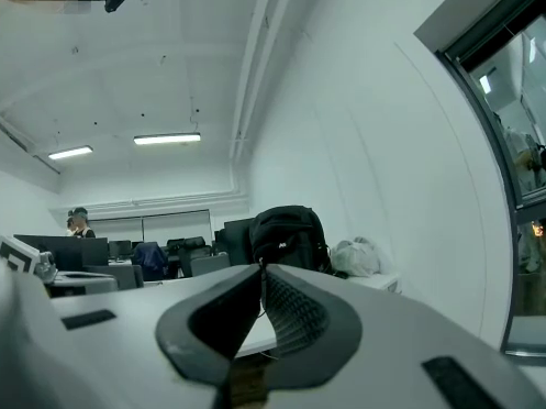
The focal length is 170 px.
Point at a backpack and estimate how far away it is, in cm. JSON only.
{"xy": [285, 235], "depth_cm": 63.5}
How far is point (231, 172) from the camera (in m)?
3.834
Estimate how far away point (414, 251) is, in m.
0.622
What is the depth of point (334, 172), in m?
1.181
